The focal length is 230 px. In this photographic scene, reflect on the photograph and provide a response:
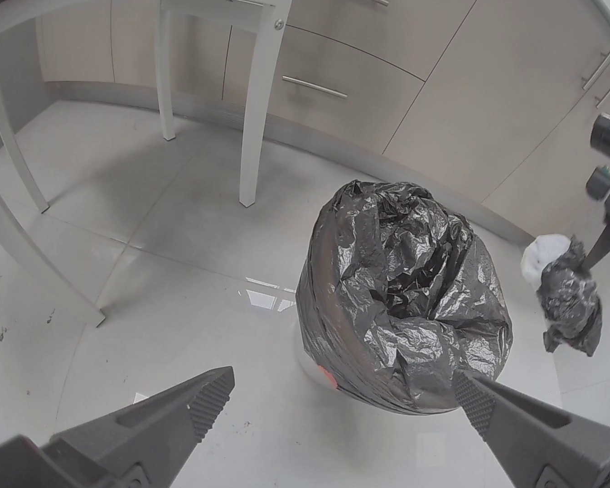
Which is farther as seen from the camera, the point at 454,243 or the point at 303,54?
the point at 303,54

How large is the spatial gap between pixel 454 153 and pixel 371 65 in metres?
0.320

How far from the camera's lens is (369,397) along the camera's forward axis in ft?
0.546

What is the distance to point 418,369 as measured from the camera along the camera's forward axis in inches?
5.55

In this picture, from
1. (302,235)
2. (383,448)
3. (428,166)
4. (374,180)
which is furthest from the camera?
(374,180)

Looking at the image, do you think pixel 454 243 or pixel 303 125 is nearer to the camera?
pixel 454 243

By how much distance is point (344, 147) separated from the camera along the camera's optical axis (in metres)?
0.670

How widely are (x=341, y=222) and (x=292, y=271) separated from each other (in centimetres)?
26.9

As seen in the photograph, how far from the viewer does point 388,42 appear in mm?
382

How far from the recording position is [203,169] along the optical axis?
55.3 cm

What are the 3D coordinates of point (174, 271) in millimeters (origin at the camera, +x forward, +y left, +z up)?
(399, 236, -46)

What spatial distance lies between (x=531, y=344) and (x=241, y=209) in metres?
0.956

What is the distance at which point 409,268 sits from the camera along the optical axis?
0.222 meters

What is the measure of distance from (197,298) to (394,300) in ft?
1.057

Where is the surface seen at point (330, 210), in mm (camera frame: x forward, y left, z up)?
(230, -25, 33)

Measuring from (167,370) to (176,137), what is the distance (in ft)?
1.920

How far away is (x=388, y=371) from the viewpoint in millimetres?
140

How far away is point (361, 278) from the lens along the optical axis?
0.208 metres

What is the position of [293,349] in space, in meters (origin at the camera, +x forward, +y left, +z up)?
(0.372, 0.022, -0.175)

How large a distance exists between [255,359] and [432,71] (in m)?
0.673

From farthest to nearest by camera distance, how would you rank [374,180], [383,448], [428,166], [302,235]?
[374,180] > [428,166] > [302,235] > [383,448]

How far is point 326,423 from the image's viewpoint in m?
0.309

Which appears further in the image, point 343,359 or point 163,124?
point 163,124
